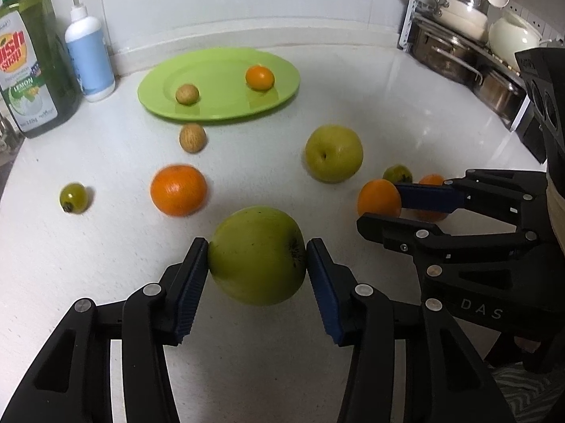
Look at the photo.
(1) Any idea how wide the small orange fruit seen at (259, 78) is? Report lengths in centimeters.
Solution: 3.8 cm, roughly.
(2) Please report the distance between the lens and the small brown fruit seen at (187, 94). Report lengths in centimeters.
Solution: I'd estimate 26.7 cm.
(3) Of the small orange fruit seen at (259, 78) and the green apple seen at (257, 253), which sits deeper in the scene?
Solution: The small orange fruit, it's more distant.
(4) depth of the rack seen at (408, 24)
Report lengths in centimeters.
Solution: 47.8 cm from the camera.
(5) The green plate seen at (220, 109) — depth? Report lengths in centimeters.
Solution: The green plate seen at (220, 109) sits about 26.7 cm away.
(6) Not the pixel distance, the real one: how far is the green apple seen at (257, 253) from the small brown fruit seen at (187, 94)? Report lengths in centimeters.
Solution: Approximately 23.1 cm.
